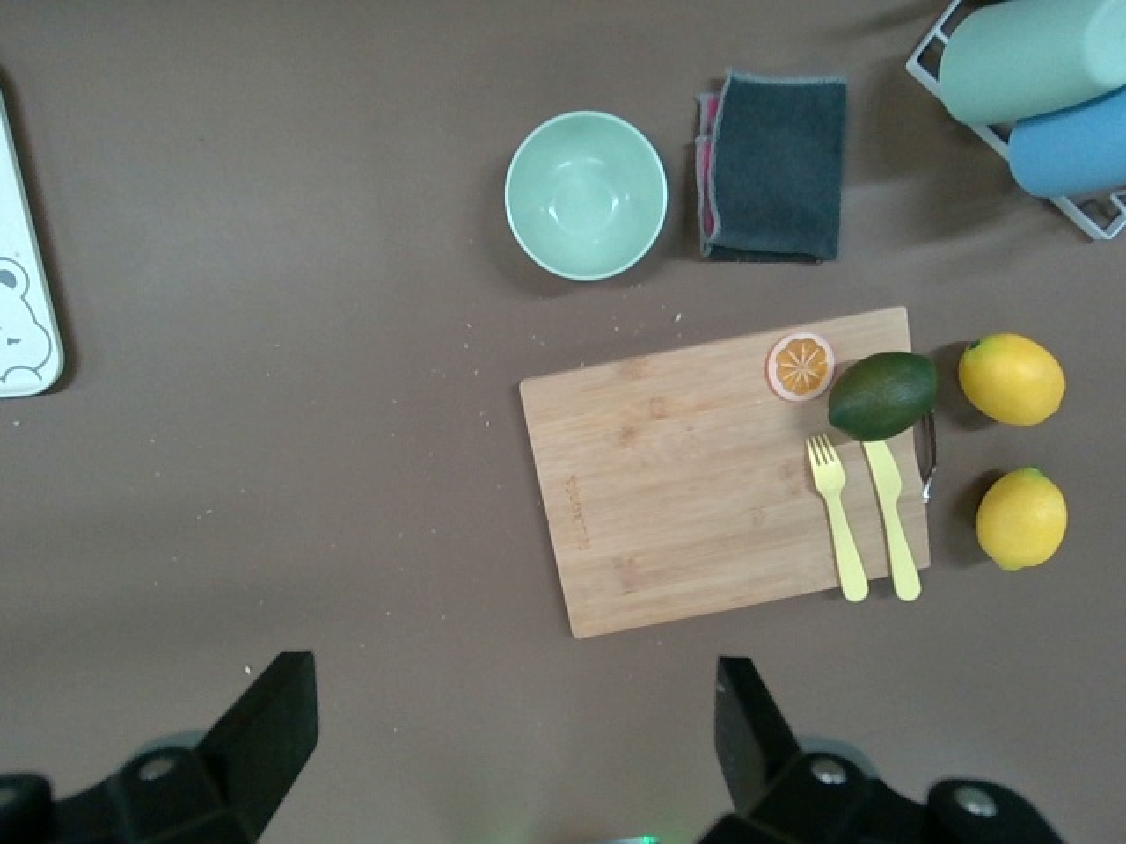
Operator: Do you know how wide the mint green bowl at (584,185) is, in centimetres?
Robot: 12.1 centimetres.
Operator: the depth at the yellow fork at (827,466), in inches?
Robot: 22.6 inches.
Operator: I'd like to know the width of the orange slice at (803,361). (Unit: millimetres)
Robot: 56 millimetres.
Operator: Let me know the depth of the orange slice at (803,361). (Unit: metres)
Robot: 0.561 metres.
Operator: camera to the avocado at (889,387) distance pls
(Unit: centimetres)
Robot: 51.3 centimetres.
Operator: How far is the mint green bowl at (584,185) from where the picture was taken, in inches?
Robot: 21.0 inches.
